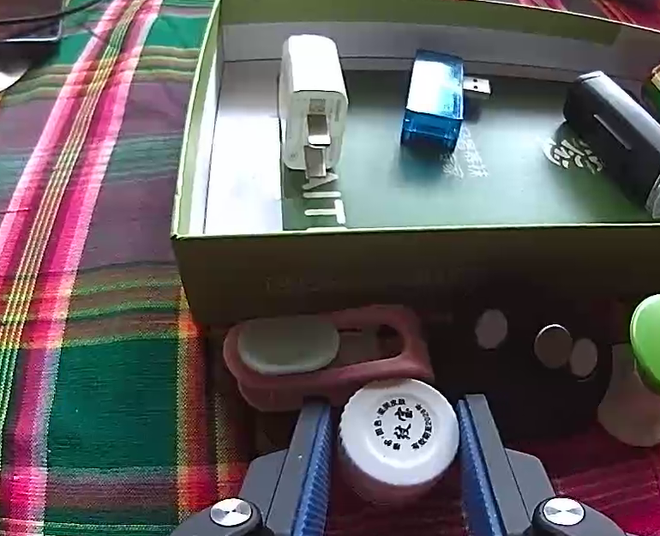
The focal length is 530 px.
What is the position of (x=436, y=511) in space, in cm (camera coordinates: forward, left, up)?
(11.6, -2.5, -5.9)

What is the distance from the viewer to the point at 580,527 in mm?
69

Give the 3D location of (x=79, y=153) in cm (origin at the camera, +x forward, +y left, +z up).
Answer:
(19.3, 10.2, 4.6)

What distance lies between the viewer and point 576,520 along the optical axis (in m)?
0.071

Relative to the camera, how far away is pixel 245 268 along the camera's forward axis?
0.412 feet

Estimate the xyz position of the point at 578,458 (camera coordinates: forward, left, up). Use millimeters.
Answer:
(124, -65, -51)

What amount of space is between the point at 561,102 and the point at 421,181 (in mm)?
102

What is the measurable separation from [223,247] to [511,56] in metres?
0.191

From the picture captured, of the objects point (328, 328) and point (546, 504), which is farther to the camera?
point (328, 328)

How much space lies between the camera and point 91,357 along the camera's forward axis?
0.138 meters

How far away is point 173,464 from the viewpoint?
12.1cm

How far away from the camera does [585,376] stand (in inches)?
4.83

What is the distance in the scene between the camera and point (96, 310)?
0.485 feet

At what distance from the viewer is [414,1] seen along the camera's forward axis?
216 mm

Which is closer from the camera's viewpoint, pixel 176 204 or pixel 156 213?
pixel 176 204

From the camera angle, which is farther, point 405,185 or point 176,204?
point 405,185

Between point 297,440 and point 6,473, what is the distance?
8.5 cm

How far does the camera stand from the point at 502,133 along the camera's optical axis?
0.679ft

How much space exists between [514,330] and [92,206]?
14.4cm

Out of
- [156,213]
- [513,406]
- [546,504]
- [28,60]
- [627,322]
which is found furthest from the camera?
[28,60]

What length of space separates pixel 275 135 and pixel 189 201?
6.8 cm

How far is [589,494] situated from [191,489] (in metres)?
0.101

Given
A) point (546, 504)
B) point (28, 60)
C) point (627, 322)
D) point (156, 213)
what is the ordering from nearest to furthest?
point (546, 504), point (627, 322), point (156, 213), point (28, 60)
